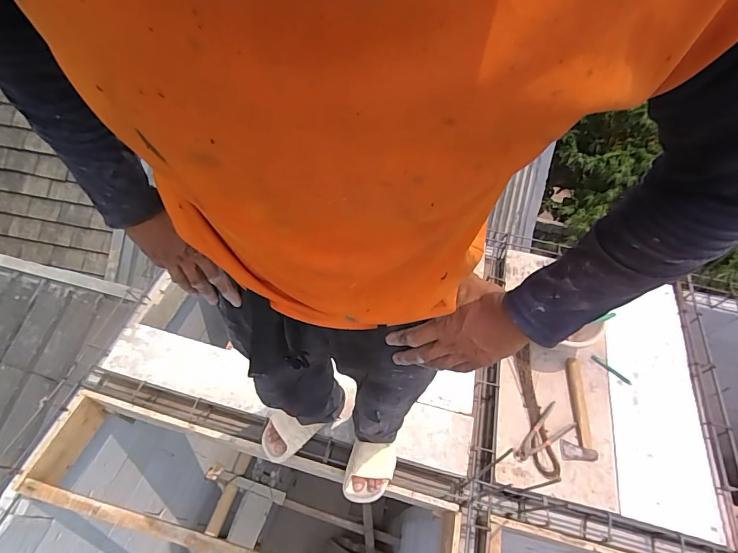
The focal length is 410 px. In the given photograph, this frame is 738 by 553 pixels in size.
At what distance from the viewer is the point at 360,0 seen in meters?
0.15

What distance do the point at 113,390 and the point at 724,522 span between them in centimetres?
183.8

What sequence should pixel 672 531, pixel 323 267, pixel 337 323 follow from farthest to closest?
pixel 672 531 → pixel 337 323 → pixel 323 267

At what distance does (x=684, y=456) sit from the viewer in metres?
1.26

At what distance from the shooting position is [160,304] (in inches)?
58.96

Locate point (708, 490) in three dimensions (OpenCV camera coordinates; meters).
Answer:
(0.987, 0.621, 1.201)

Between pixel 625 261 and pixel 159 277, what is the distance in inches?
61.67

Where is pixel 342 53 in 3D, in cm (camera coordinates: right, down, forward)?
(-1.0, -8.8, 16.3)

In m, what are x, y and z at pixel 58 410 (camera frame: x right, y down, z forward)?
(-0.962, 0.416, 1.281)

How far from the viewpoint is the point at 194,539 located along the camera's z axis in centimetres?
109.9

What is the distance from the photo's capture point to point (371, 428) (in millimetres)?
775

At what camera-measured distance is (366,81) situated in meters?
0.17

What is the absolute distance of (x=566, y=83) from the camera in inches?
6.60

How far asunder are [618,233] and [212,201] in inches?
13.49

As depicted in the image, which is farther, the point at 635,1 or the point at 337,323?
the point at 337,323

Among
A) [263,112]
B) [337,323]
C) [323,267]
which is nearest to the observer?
[263,112]

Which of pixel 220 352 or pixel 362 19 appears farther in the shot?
pixel 220 352

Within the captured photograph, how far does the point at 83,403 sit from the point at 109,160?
120.2 cm

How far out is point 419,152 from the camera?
0.20 metres

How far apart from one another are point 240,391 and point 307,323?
0.93 m

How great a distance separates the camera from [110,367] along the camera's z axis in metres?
1.31

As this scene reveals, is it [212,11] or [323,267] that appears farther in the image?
[323,267]

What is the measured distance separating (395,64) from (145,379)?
1411 millimetres
